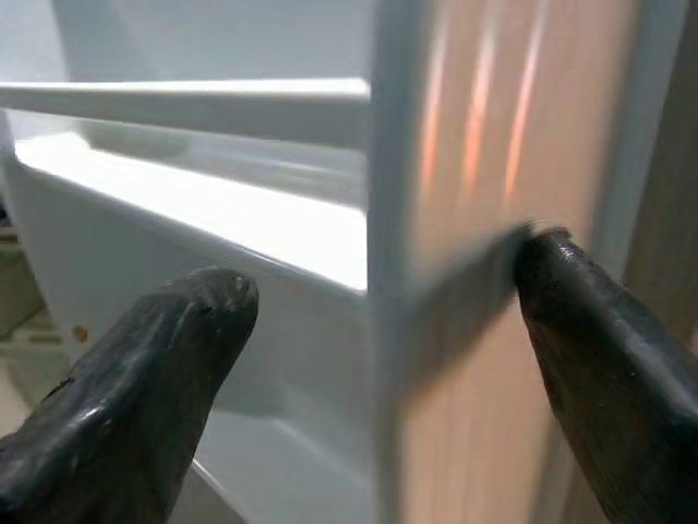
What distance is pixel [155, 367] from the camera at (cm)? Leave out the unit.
6.3
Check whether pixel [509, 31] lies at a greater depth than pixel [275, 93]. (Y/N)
N
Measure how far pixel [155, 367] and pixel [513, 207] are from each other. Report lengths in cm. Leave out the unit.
7.4
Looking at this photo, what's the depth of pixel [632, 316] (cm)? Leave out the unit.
6.8
